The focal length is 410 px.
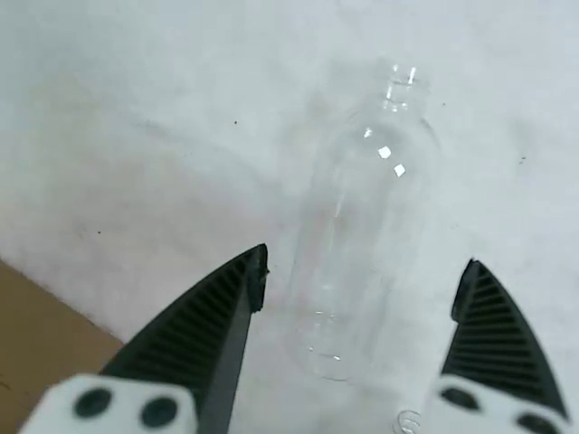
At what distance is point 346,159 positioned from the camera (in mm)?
165

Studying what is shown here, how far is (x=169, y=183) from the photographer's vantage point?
0.592ft

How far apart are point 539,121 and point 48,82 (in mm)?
195

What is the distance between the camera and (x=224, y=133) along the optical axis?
16.9 centimetres

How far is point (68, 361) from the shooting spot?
6.95 inches

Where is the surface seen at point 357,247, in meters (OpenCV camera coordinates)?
(0.032, 0.015, 0.176)

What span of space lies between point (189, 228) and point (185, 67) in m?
0.07

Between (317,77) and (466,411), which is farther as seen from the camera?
(317,77)

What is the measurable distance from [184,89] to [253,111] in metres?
0.03

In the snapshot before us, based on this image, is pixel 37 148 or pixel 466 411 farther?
pixel 37 148

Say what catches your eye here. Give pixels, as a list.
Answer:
- uncapped clear bottle (362, 227)

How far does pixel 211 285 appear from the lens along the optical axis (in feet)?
0.38

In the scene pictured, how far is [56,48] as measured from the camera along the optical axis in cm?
16.9

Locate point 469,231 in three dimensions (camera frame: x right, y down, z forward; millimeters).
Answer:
(74, 8, 166)

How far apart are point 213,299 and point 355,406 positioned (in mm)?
129

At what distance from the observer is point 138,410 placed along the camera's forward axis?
7.1 cm

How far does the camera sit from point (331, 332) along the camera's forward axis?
19.1 cm

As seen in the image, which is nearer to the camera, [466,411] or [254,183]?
[466,411]
